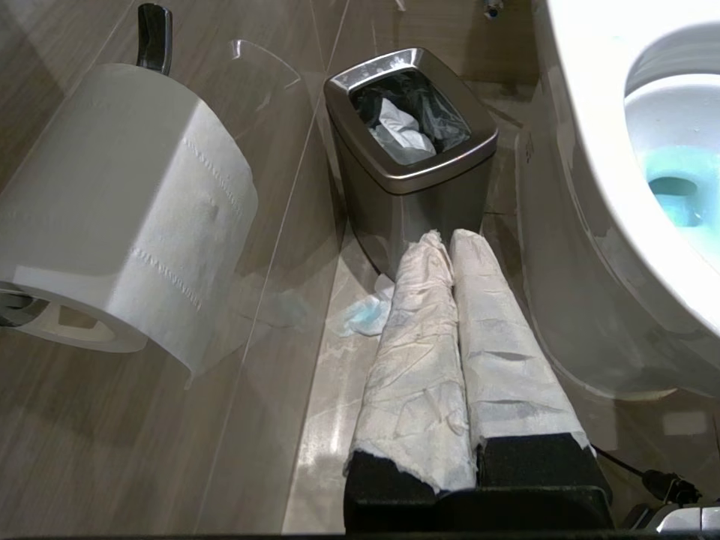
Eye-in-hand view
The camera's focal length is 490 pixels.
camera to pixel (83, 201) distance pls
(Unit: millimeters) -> 194 mm.
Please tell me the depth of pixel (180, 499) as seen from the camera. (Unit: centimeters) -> 43.6 cm.
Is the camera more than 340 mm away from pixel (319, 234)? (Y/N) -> Y.
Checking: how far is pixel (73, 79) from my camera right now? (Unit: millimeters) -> 279 mm.
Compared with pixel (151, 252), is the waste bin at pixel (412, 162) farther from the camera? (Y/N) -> Y.
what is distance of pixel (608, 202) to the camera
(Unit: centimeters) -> 40.0 cm.
